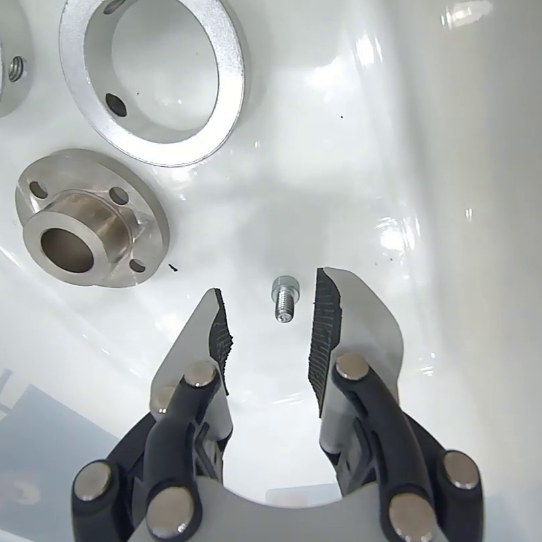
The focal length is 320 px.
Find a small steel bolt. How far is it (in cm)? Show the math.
Location: (284, 298)
Endpoints: (285, 275), (285, 322)
Size in pixels = 322 − 275 = 47 px
Real size ≈ 2.1 cm
Distance from the camera = focal length × real size / size in pixels = 320 × 2.1 / 47 = 14.3 cm
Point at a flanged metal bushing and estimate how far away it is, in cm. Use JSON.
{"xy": [91, 224], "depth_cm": 10.4}
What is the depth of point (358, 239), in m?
0.130
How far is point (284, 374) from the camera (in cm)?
19.2
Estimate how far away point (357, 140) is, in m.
0.105
